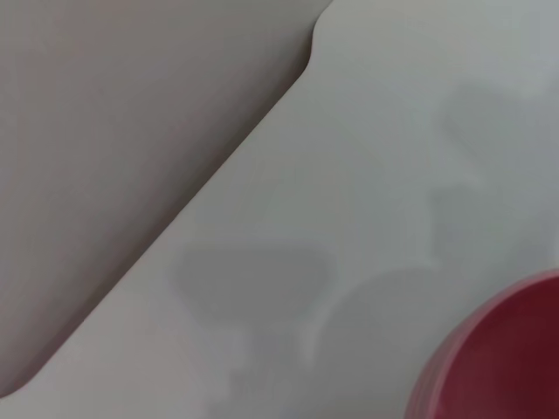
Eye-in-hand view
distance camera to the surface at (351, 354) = 12.7in
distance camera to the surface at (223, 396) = 12.8in
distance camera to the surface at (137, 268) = 14.7in
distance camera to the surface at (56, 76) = 10.8in
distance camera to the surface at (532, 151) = 14.1in
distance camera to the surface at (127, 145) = 13.5in
